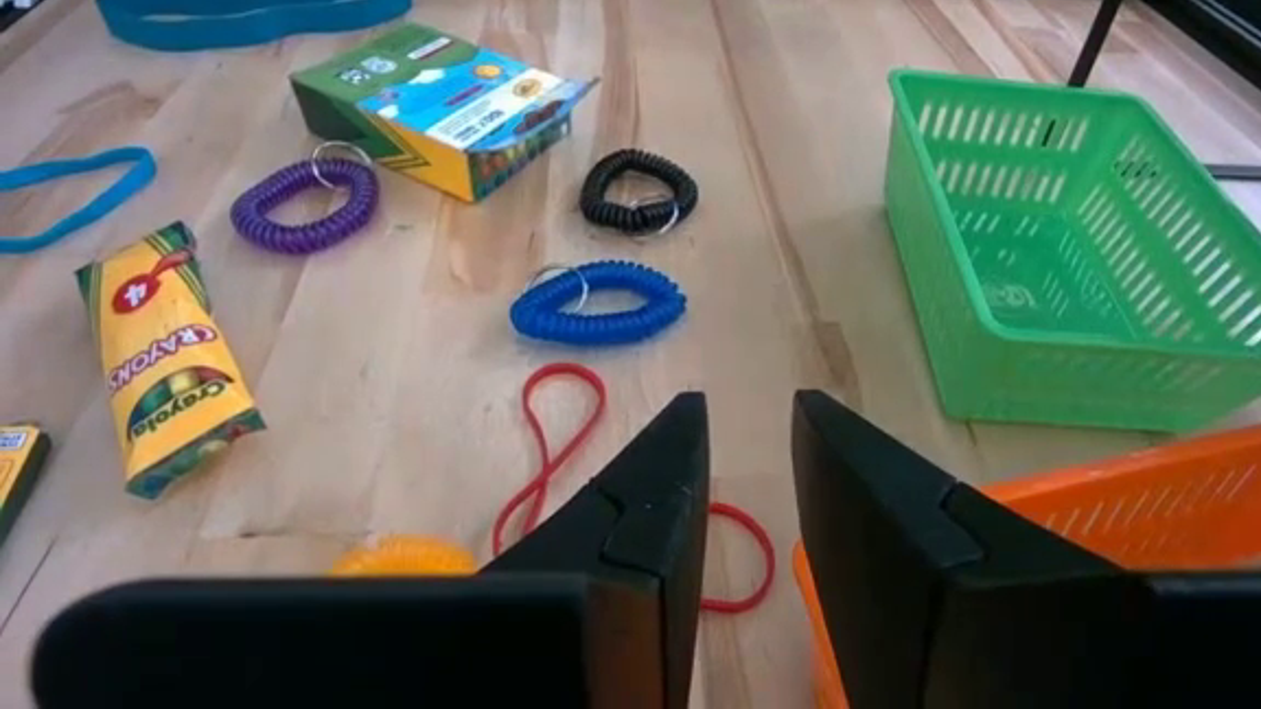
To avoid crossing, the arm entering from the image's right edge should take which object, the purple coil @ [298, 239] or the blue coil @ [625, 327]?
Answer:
the blue coil
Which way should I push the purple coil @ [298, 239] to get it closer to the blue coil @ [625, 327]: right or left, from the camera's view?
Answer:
right
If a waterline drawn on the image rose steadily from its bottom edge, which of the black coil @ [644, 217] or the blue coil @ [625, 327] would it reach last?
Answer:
the black coil
